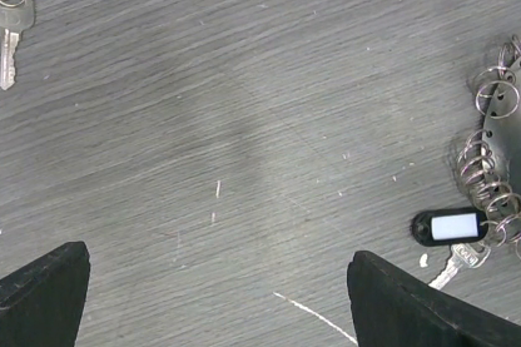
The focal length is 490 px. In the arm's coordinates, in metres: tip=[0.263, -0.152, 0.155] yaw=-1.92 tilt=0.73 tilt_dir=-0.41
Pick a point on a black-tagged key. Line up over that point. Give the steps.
Black-tagged key: pixel (440, 227)
Going straight down, the gripper lands at: (206, 191)
Error right in the picture ≈ 0.144 m
Error up in the picture ≈ -0.021 m
Picture right, in the arm's axes = (cos(yaw), sin(yaw)) = (cos(-1.92), sin(-1.92)) = (-0.342, -0.940)
Picture up, in the arm's axes = (-sin(yaw), cos(yaw)) = (0.940, -0.342)
Move = error right × picture right + error up × picture up = 0.144 × (-0.342, -0.940) + (-0.021) × (0.940, -0.342) = (-0.069, -0.128) m
Target = tip + move = (0.263, -0.152) + (-0.069, -0.128) = (0.194, -0.280) m
Distance to move = √((-0.069)² + (-0.128)²) = 0.145 m
Lined up before moving (within 0.02 m)? 0.145 ≥ 0.02, so no
